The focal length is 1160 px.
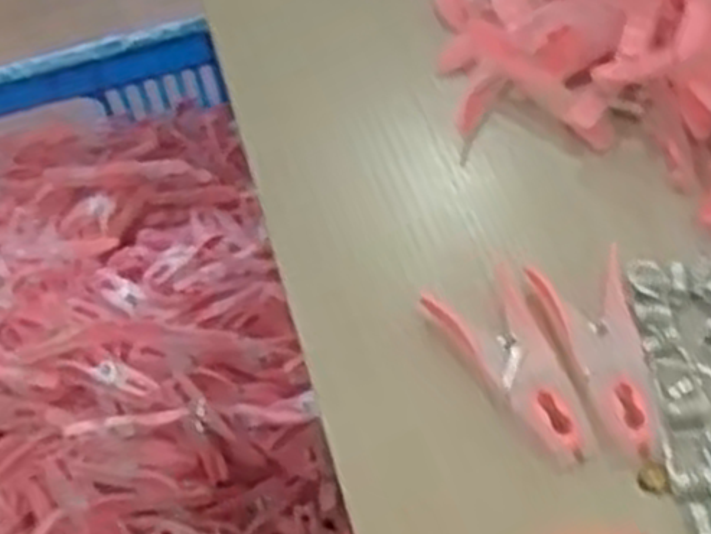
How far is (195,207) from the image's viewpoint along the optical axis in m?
0.980

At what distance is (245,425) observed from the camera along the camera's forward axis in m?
0.786

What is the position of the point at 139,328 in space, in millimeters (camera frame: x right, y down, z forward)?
(-151, 42, 833)

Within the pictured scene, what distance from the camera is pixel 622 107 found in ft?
1.520

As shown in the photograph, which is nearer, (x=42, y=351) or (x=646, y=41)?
(x=646, y=41)

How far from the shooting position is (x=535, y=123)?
46.9 cm

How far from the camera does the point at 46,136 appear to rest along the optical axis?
1.050 meters

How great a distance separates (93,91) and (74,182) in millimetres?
113

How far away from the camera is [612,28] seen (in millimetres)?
451

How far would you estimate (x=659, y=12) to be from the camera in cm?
45.0

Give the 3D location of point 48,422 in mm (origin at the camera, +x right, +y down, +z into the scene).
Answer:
(-203, 101, 796)

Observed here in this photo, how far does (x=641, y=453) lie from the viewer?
371mm

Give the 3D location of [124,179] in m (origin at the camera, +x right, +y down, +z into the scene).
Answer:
(-0.197, -0.076, 1.002)

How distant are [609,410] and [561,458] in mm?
22

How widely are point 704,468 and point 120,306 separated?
22.14 inches

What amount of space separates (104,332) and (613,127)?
473 mm

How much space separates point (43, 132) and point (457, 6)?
645 millimetres

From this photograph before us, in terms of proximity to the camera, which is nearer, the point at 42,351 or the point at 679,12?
the point at 679,12

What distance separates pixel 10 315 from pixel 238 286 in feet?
0.539

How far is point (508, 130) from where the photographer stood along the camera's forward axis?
1.543 feet
